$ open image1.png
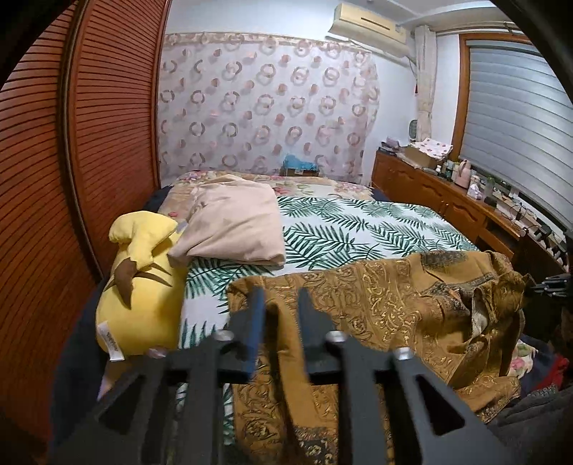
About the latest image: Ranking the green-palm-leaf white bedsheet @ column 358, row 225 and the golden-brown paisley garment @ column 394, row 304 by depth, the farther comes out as the green-palm-leaf white bedsheet.
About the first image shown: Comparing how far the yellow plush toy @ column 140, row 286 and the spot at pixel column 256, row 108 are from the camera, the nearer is the yellow plush toy @ column 140, row 286.
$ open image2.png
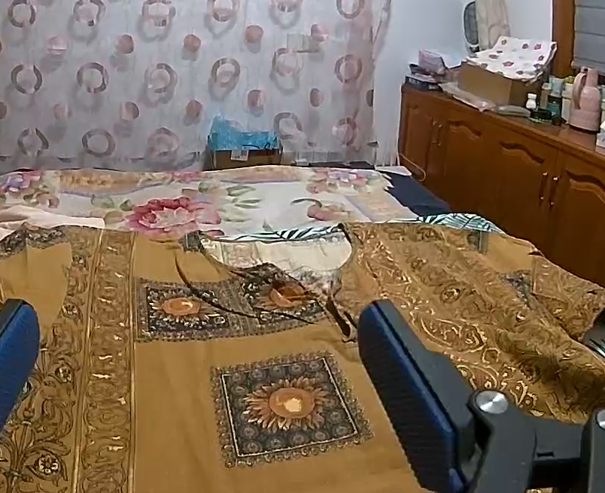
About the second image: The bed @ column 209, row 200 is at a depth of 132 cm.
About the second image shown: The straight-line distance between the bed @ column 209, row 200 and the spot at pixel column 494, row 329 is 105 cm.
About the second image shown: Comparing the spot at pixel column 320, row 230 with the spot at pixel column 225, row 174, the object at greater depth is the spot at pixel column 225, row 174.
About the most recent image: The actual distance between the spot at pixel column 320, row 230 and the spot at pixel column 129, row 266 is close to 24 cm.
